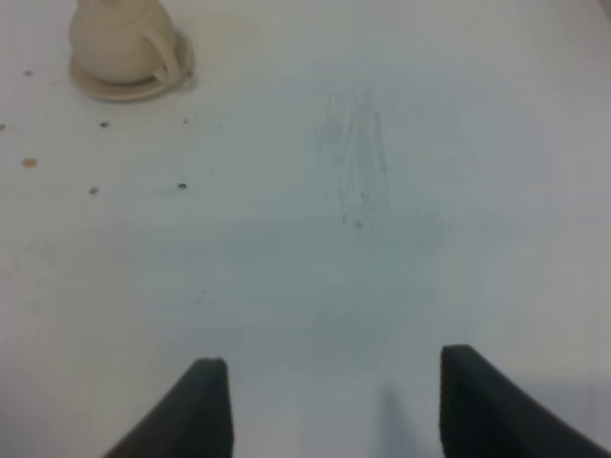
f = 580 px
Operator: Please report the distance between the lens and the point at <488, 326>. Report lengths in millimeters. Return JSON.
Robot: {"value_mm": 387}
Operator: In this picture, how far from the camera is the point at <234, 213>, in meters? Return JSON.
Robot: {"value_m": 0.443}
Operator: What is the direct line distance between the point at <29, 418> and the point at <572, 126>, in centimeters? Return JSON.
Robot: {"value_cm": 46.1}
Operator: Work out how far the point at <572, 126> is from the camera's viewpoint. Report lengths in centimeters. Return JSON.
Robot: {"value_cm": 49.3}
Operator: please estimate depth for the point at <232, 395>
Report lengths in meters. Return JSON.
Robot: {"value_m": 0.362}
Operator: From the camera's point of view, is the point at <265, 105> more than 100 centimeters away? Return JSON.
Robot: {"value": false}
